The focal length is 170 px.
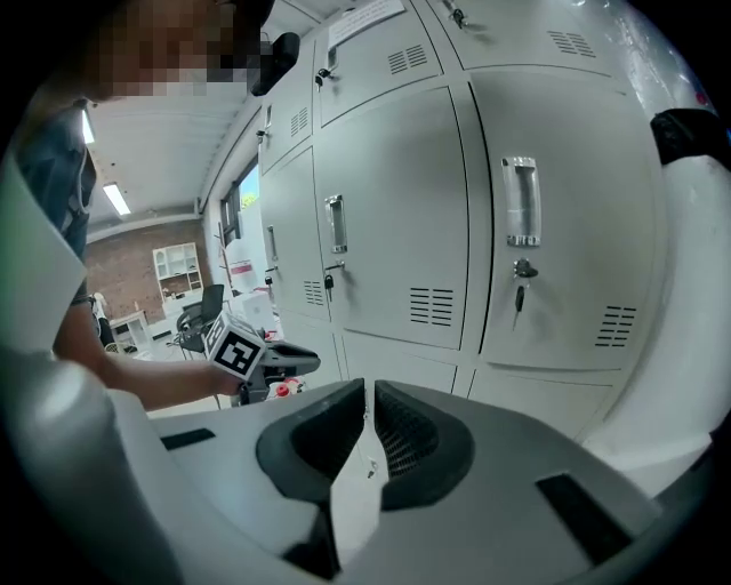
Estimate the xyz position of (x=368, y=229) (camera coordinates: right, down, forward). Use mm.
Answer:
(-2, -113, 293)

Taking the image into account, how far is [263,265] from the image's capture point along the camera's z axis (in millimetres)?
2199

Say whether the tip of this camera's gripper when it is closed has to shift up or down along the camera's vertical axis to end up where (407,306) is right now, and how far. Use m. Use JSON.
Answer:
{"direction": "up", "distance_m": 0.029}

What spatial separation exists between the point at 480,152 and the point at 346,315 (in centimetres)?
37.4

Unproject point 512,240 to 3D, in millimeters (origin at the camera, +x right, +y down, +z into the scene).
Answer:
(175, -65, 171)

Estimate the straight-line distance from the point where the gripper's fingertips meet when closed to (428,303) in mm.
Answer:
195

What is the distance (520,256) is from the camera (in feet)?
0.557

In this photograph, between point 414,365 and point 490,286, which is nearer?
point 490,286

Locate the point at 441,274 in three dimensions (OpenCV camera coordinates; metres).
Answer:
(0.107, -0.027, 0.246)

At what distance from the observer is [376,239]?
0.951ft

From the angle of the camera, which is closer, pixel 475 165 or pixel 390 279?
pixel 475 165

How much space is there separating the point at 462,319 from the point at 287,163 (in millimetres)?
546

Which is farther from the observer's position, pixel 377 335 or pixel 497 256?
pixel 377 335

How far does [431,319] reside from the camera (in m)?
0.273

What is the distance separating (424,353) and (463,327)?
3.48 inches

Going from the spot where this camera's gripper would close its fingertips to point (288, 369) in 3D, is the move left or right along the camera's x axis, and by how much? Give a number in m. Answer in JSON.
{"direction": "left", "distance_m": 0.134}

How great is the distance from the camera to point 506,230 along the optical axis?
0.570ft

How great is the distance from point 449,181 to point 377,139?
0.481 feet

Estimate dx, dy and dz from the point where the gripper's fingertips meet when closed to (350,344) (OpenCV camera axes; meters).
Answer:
(-0.040, 0.071, 0.299)

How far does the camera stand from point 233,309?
1438 mm

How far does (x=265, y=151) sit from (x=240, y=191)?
9.277 ft

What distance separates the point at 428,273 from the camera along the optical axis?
256 mm

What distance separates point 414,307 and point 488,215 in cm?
17.9

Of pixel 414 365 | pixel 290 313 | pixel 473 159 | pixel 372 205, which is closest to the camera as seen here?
pixel 473 159

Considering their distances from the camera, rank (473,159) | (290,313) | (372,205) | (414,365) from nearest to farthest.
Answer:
1. (473,159)
2. (372,205)
3. (414,365)
4. (290,313)

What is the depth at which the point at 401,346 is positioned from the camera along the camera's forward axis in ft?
1.055

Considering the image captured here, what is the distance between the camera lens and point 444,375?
284mm
